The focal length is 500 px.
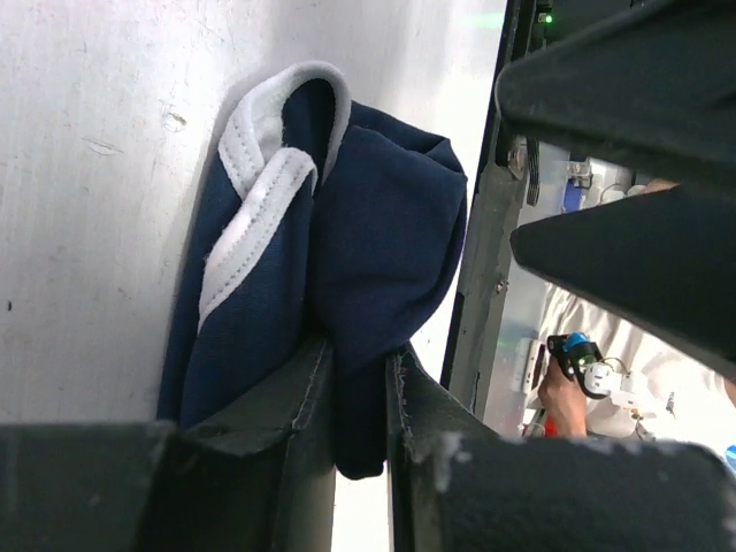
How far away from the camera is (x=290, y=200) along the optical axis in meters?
0.11

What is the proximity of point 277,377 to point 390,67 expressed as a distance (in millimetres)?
116

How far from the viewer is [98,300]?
8.5 cm

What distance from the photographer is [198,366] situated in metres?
0.10

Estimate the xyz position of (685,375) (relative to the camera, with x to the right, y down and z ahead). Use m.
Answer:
(0.687, 0.215, 1.044)

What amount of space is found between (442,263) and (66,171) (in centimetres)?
8.5

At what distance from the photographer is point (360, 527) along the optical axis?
0.22 metres

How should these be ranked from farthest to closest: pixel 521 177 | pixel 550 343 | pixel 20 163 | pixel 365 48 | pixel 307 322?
pixel 550 343
pixel 521 177
pixel 365 48
pixel 307 322
pixel 20 163

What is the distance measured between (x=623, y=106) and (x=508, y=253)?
0.34 metres

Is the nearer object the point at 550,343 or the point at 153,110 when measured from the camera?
the point at 153,110

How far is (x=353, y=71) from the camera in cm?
14.8

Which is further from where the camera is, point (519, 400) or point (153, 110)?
point (519, 400)

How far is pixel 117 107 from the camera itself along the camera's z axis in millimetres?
82

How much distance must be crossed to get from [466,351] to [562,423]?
2.706ft

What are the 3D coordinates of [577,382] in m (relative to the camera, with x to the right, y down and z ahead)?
(0.450, 0.228, 1.048)

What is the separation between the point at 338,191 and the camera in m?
0.12

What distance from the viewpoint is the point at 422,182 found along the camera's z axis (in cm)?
12.3

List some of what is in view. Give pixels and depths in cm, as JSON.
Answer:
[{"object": "underwear", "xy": [378, 219], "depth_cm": 12.1}]
